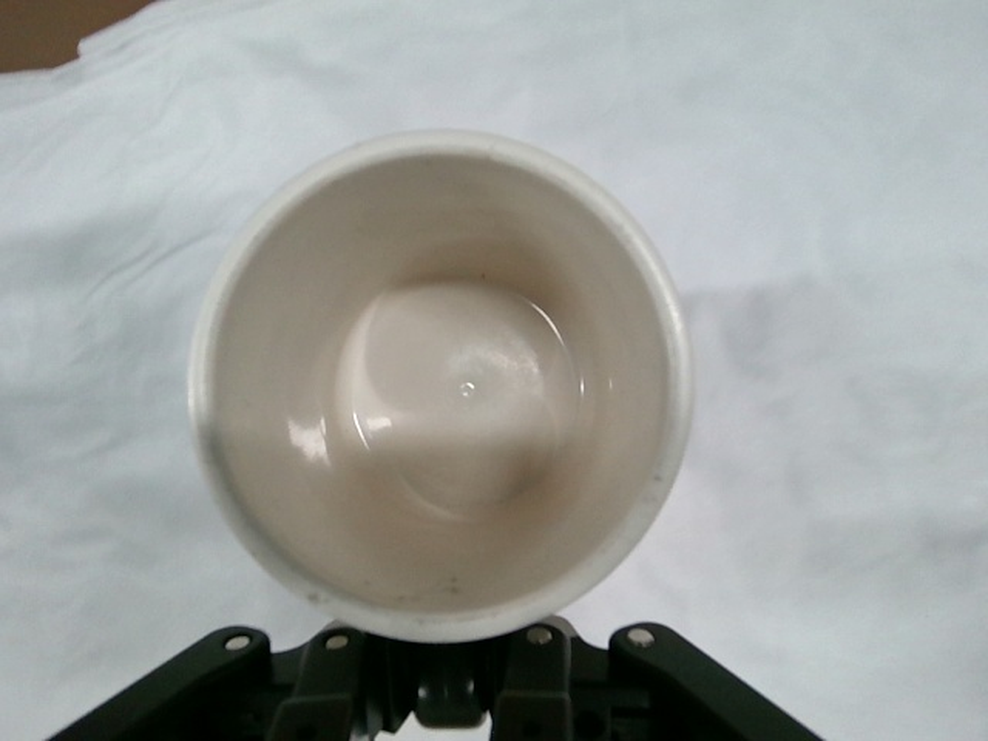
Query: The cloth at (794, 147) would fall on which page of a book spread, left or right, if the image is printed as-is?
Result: right
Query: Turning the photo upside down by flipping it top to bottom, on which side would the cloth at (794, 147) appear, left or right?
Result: right
